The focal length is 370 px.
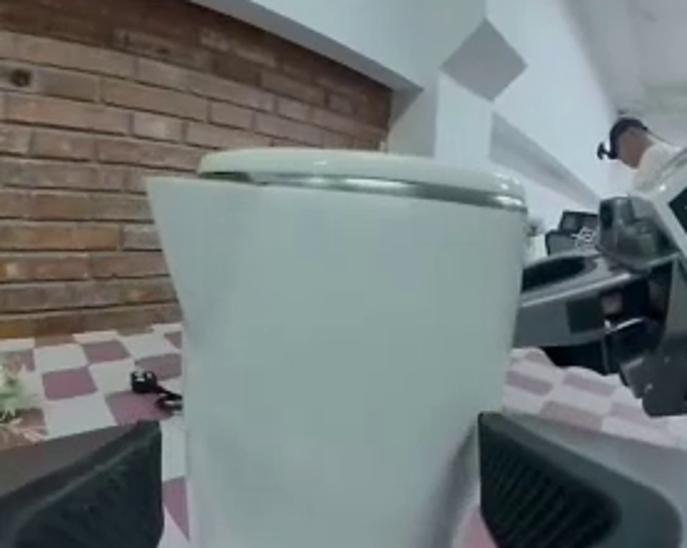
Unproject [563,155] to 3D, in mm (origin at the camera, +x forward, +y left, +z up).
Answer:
(2294, -1510, 784)

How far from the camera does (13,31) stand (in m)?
0.455

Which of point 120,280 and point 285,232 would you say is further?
point 120,280

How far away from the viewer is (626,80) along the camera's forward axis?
3508mm

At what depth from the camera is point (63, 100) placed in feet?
1.825

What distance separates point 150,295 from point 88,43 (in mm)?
537

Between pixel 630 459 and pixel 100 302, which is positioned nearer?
pixel 630 459

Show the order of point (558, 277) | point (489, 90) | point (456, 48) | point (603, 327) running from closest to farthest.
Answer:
point (603, 327), point (558, 277), point (456, 48), point (489, 90)

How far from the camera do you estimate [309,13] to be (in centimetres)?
76.7

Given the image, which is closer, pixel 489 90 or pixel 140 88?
pixel 140 88

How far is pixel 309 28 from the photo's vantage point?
0.778 m

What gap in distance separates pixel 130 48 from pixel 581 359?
0.873m

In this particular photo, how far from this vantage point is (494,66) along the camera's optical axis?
1157 millimetres

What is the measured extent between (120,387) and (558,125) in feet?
8.665

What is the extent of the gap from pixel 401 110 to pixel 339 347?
50.10 inches

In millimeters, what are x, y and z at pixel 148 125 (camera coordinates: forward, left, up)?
(686, 406, 305)

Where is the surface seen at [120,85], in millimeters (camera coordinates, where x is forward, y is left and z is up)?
(626, 446, 373)

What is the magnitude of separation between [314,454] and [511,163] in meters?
2.252

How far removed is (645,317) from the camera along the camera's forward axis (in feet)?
0.622

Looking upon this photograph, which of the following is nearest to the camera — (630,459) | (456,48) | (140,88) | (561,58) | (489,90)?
(630,459)

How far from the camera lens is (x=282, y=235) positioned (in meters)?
0.068

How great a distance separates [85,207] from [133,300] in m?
0.217

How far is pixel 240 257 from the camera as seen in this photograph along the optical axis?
0.070m
